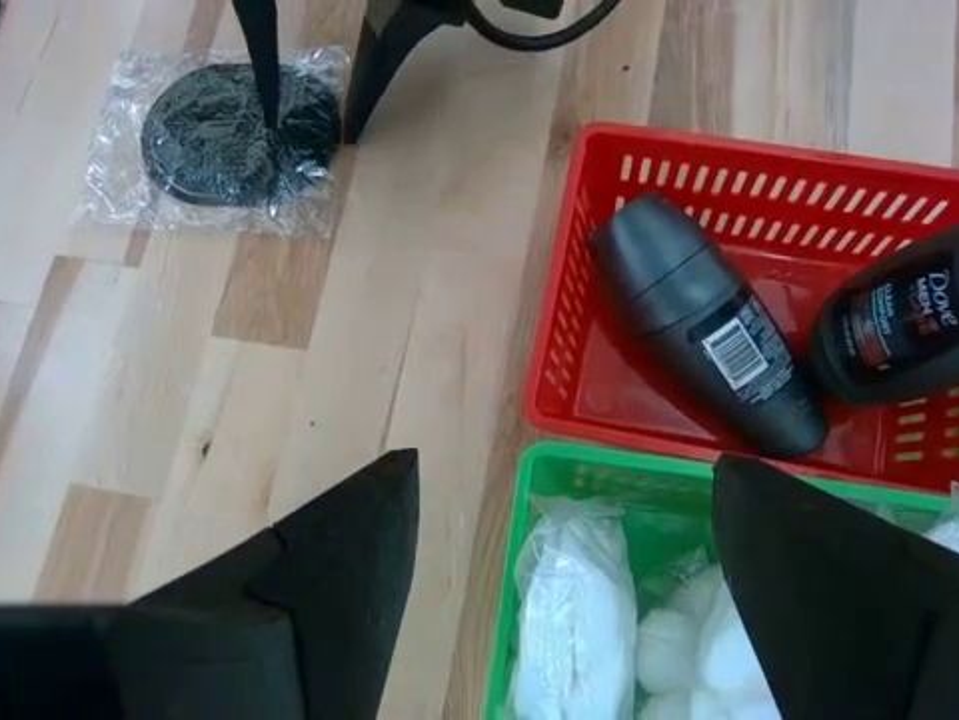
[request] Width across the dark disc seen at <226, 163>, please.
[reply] 9.5 cm
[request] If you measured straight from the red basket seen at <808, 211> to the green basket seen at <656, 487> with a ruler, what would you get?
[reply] 12.3 cm
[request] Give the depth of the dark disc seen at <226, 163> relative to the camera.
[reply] 29.8 cm
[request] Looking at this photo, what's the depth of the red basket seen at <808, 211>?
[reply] 24.6 cm
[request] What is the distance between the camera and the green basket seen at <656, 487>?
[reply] 21.6 cm
